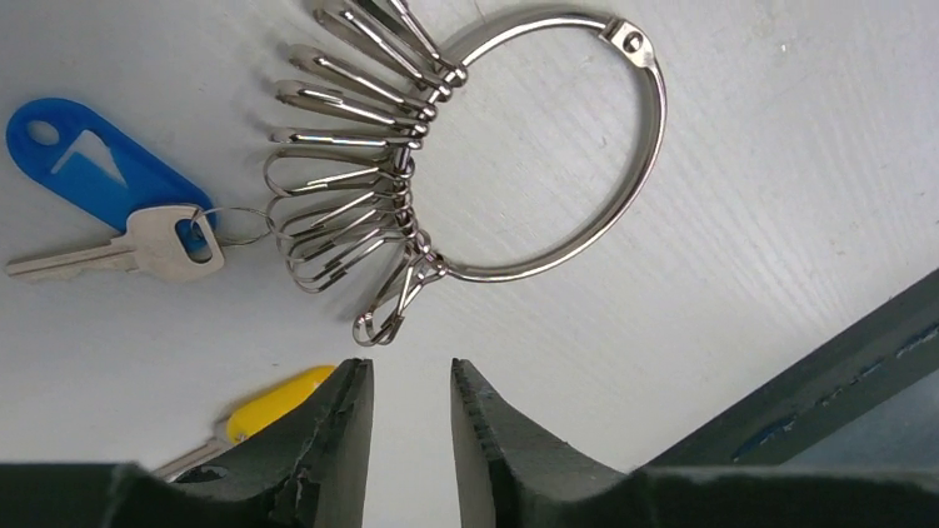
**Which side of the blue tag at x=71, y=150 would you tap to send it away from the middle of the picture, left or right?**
Right

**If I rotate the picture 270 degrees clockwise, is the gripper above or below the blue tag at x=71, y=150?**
Above

